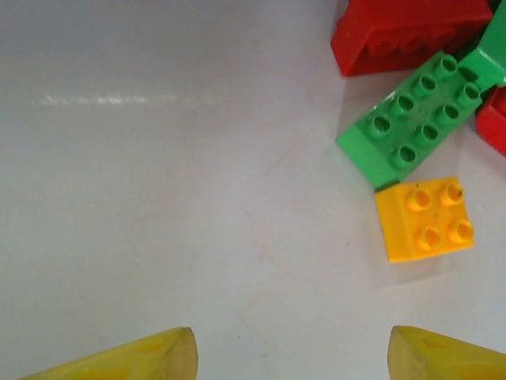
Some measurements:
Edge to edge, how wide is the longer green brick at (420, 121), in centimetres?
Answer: 3.0 centimetres
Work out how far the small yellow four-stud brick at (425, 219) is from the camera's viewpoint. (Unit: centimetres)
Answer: 14.2 centimetres
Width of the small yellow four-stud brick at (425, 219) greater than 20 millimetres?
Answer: yes
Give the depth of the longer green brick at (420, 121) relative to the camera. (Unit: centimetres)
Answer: 15.1 centimetres
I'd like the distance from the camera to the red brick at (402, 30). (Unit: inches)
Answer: 5.7 inches
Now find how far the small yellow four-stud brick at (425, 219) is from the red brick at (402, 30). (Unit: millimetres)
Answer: 79 millimetres
